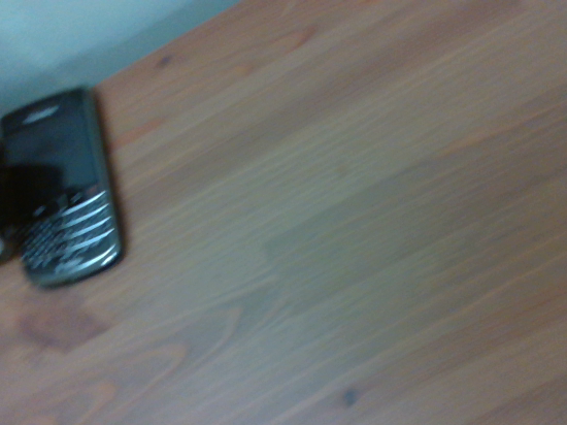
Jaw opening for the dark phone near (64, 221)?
Approx. 6.7 centimeters
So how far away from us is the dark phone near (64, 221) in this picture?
Approx. 40.2 centimeters
